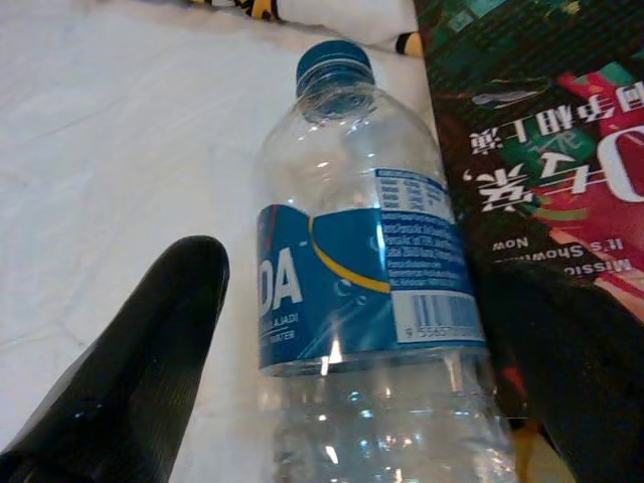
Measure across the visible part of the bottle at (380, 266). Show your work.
Physical span ≈ 5.3 cm
Opposite edges: (258, 283), (462, 256)
Span in pixels = √((462 − 258)² + (283 − 256)²) = 206 px
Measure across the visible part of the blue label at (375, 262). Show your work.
Physical span ≈ 5.3 cm
Opposite edges: (257, 275), (461, 254)
Span in pixels = √((461 − 257)² + (275 − 254)²) = 205 px
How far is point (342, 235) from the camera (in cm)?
9.7
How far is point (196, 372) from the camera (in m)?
0.084
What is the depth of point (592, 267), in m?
0.101
